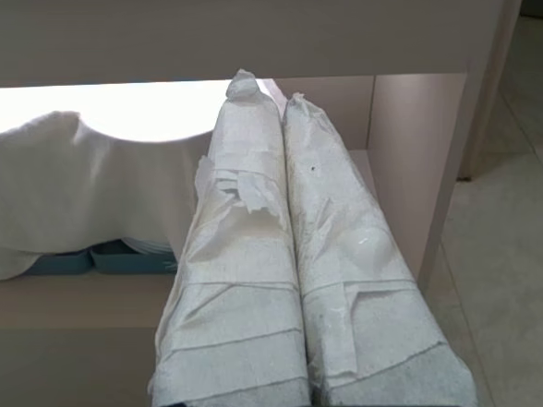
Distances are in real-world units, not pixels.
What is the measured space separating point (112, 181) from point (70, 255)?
0.17 meters

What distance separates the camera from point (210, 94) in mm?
722

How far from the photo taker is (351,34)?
0.49 metres

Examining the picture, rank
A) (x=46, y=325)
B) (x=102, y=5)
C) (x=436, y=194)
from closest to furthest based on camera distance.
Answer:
(x=102, y=5) → (x=436, y=194) → (x=46, y=325)

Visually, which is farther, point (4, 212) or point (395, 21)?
point (4, 212)

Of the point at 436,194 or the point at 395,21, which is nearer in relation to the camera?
the point at 395,21

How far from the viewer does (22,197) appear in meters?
0.75

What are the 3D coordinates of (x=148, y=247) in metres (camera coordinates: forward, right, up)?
(0.817, -0.170, -0.059)

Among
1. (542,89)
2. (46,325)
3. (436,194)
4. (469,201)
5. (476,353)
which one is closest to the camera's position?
(436,194)

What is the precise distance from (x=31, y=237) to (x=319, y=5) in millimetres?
516

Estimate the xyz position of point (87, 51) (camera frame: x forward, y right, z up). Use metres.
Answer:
(0.490, -0.157, 0.129)

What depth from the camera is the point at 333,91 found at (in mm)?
957

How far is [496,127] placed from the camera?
5.380ft

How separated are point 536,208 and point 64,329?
3.704 ft

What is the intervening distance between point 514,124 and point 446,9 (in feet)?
4.20

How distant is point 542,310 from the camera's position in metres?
1.28

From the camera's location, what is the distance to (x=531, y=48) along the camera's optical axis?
186.9 cm

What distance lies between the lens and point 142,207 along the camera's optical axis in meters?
0.74

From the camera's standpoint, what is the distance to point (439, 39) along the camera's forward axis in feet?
1.64

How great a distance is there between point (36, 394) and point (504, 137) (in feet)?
4.22

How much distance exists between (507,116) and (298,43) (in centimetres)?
133.4

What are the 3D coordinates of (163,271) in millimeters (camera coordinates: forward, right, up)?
(846, -153, -95)

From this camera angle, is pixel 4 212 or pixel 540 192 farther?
pixel 540 192
